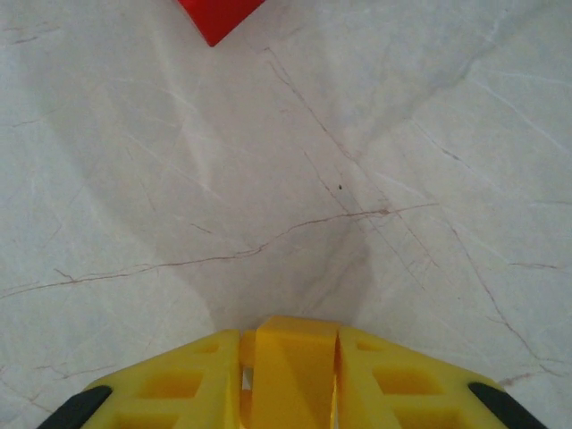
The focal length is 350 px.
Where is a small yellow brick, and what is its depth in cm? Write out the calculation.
Pixel: (295, 366)
Endpoints: (254, 371), (335, 377)
Span in pixels = √((335 − 254)² + (377 − 371)²) = 81 px
Physical span ≈ 1.9 cm
Depth = focal length × physical span ÷ span in pixels = 350 × 1.9 ÷ 81 = 8.2 cm
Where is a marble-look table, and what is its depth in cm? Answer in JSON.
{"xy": [375, 179], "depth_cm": 9.7}
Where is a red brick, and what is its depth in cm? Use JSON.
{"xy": [219, 13], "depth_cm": 9.4}
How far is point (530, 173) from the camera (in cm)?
9.1
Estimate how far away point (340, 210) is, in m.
0.10
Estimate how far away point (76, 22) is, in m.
0.11
